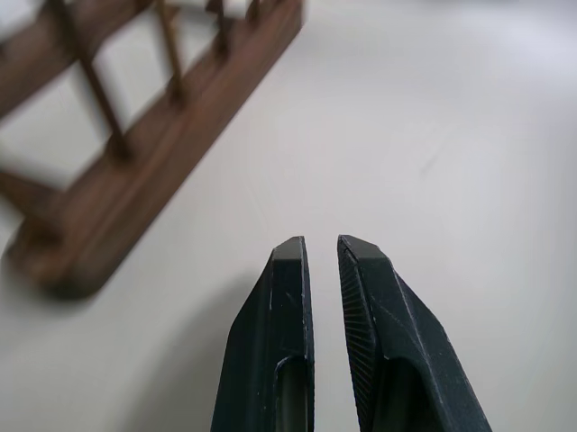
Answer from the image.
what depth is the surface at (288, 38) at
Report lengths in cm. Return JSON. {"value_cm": 20.8}
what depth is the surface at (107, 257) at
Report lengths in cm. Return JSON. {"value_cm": 11.8}
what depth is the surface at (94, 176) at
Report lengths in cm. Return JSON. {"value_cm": 11.9}
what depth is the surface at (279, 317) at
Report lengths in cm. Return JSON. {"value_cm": 6.6}
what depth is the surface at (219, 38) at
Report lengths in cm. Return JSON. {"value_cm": 16.9}
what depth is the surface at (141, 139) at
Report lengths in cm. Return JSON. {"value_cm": 13.0}
